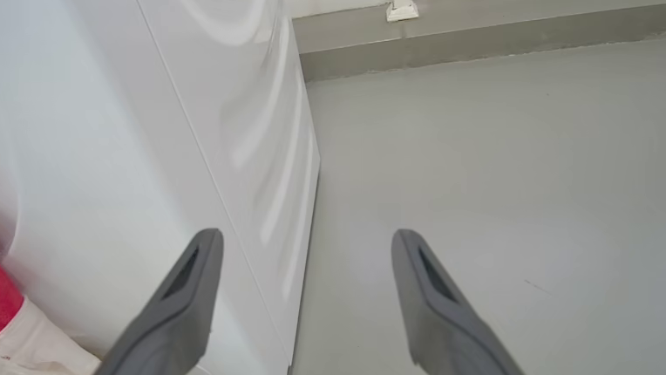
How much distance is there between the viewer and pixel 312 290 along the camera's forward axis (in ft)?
1.78

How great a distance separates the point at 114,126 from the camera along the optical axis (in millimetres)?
205

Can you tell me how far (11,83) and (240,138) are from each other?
177 mm

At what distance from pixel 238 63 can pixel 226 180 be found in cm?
10.8

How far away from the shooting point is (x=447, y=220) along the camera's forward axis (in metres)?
0.59

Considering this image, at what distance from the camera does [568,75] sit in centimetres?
80.0

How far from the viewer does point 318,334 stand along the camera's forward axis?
1.630ft

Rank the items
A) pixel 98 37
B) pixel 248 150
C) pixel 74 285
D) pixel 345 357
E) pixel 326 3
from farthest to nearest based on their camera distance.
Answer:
pixel 326 3
pixel 345 357
pixel 248 150
pixel 74 285
pixel 98 37

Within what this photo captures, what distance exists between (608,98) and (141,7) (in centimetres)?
75.5

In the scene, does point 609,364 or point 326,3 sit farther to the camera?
point 326,3

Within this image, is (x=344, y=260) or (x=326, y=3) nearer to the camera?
(x=344, y=260)

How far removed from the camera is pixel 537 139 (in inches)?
27.04

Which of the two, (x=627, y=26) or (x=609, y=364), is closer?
(x=609, y=364)

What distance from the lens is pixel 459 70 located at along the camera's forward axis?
2.854 feet

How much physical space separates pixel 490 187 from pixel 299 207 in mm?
276

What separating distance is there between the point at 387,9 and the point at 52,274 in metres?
0.87

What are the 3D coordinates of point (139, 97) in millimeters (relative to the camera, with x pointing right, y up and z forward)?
(-100, 46, 210)

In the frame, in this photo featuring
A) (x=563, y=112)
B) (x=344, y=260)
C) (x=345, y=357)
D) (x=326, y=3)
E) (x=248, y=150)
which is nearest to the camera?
(x=248, y=150)

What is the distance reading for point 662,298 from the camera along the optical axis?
0.47 metres

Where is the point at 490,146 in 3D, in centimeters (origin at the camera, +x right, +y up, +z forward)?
(24.2, 6.5, 69.2)

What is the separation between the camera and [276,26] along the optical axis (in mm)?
493

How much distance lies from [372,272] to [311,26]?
0.66 metres

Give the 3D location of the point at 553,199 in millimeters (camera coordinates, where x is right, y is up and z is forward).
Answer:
(289, -15, 594)
